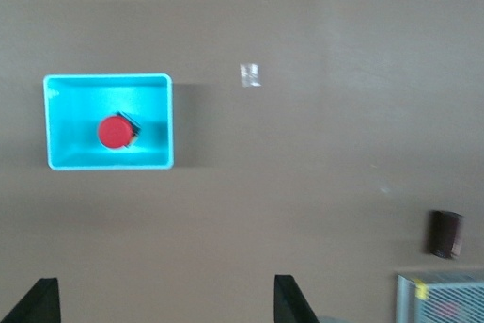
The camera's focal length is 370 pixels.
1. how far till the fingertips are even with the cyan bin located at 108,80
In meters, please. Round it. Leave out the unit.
0.29
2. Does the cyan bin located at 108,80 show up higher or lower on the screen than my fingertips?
Higher.
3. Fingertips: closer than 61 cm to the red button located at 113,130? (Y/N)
Y.
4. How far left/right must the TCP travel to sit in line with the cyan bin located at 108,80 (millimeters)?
91 to the left
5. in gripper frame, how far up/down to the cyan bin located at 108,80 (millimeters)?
118 up
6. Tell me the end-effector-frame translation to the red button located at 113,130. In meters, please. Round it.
0.08 to the left; 0.06 up; 0.25 forward
